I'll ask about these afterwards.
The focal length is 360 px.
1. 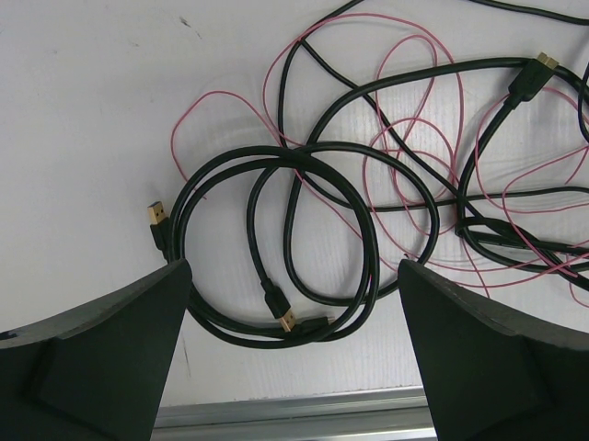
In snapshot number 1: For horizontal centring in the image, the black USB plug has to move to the left.
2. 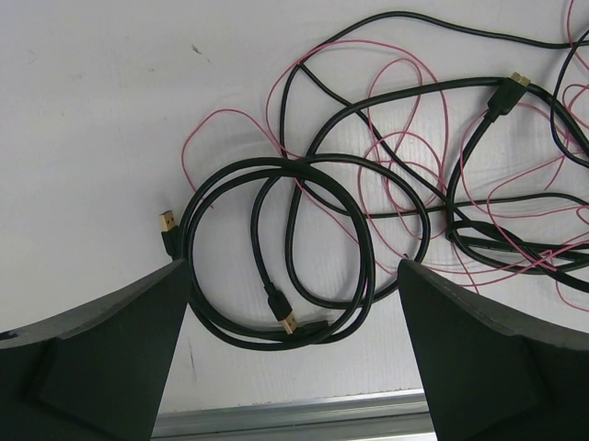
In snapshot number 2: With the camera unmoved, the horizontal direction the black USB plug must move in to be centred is left.
